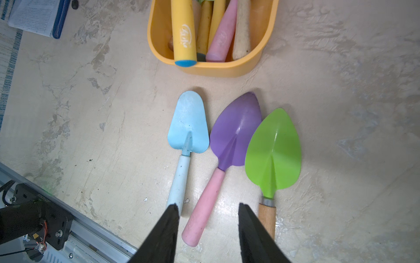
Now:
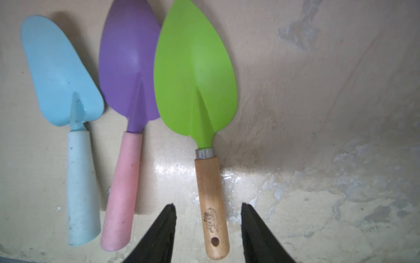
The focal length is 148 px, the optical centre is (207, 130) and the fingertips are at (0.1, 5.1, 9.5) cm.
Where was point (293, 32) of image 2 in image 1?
[347, 145]
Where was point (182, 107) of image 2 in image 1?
[259, 166]
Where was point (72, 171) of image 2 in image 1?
[177, 181]
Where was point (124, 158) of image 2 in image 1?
[213, 185]
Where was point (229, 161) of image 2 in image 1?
[282, 213]
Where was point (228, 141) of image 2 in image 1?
[284, 198]
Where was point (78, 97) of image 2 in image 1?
[191, 135]
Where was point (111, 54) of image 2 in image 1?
[224, 121]
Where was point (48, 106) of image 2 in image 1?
[172, 134]
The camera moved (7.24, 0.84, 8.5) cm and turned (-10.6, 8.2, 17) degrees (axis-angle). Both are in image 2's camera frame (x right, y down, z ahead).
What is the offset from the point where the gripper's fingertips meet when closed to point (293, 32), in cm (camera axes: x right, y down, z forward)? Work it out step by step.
In image 1: (347, 145)
Lens distortion: small, but non-square pixels can throw off triangulation
Depth: about 12.3 cm
Right of the camera: about 7.2 cm
Down from the camera: about -7.5 cm
From the fingertips = (right, down, depth) - fingertips = (7.2, -7.5, 12.3) - (0.1, 5.1, 9.5) = (7.1, -12.6, 2.8) cm
Between the fingers? no
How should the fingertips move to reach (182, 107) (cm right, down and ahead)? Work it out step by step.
In image 1: (259, 166)
Lens distortion: small
With the camera's turn undone = (259, 166) rotated by (10.6, -8.2, -17) degrees = (239, 125)
Shift in x = 239 - 182 = 57 px
Pixels from centre = 239 - 207 = 32 px
Depth = (focal length * move right - pixels from centre * move ahead) / shift = (148 * 7.24 - 32 * 8.5) / 57 = (1071.52 - 272) / 57 = 799.52 / 57 = 14.0 cm
Right of the camera: about -2.4 cm
Down from the camera: about -1.9 cm
From the fingertips = (right, down, depth) - fingertips = (-2.4, -1.9, 14.0) - (0.1, 5.1, 9.5) = (-2.5, -7.0, 4.5) cm
Between the fingers? no
